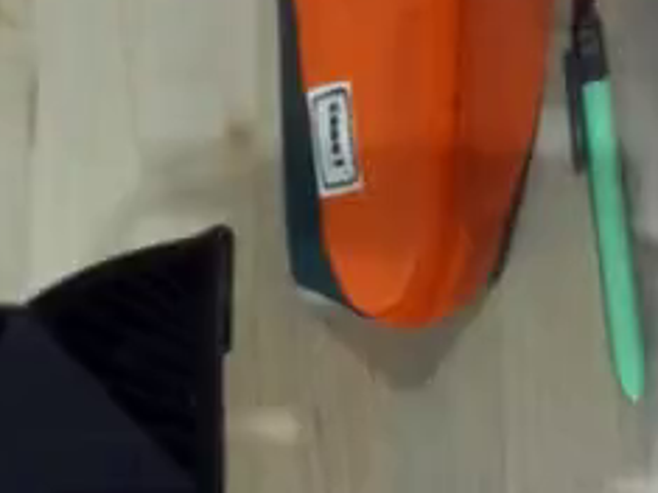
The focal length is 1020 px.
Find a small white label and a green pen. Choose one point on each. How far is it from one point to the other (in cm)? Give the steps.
Small white label: pixel (331, 99), depth ≈ 34.7 cm
Green pen: pixel (586, 57), depth ≈ 37.1 cm
Difference in the image plane ≈ 9.7 cm
Depth difference = 37.1 − 34.7 = 2.4 cm
Total distance = √(difference in the image plane² + depth difference²) = √(9.7² + 2.4²) = 10.0 cm
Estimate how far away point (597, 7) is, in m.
0.380
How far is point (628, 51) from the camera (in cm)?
37.7
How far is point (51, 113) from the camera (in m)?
0.411
